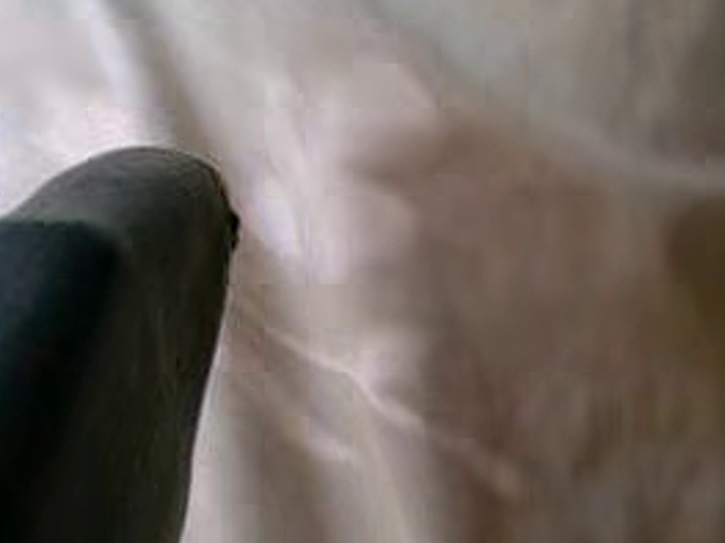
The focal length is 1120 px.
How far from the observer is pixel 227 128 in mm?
209

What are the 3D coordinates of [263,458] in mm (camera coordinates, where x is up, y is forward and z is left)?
(-30, 182, 16)

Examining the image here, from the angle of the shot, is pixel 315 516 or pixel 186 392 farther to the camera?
pixel 315 516

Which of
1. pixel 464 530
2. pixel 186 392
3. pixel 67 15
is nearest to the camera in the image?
pixel 186 392

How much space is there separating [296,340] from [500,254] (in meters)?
0.04

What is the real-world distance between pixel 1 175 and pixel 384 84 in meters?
0.08

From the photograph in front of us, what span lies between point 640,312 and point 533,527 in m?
0.04

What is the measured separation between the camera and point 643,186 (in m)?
0.18

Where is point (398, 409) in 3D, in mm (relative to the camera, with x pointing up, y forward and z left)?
(-22, 175, -6)

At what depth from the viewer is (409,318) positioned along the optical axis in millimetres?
180

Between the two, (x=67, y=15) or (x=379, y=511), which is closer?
(x=379, y=511)

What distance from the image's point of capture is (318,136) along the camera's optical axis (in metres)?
0.20

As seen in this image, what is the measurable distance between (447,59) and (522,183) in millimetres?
29

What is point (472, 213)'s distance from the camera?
0.604ft

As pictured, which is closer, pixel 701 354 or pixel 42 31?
pixel 701 354

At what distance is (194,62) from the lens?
218 millimetres

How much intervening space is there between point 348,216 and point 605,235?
0.04m

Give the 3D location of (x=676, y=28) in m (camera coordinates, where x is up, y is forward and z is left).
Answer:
(0.043, 0.190, -0.055)

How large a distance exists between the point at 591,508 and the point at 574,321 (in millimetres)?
30

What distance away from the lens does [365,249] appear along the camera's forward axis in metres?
0.19

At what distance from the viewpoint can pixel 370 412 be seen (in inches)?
6.94

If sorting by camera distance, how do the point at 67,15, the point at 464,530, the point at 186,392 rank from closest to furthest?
the point at 186,392 → the point at 464,530 → the point at 67,15

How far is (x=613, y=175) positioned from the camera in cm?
18.2
